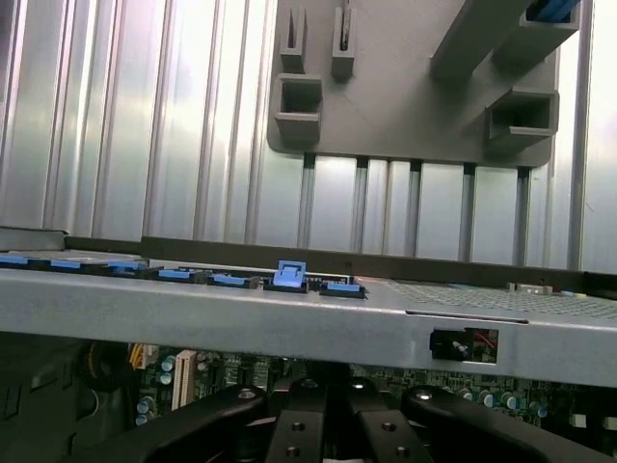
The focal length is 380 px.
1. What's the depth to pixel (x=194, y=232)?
28.9 cm
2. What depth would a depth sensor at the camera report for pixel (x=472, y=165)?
28.3 cm
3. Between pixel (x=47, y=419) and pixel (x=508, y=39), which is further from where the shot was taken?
pixel (x=508, y=39)
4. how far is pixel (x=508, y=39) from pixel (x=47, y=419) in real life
35.5 cm
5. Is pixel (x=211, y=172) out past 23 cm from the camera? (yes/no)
yes
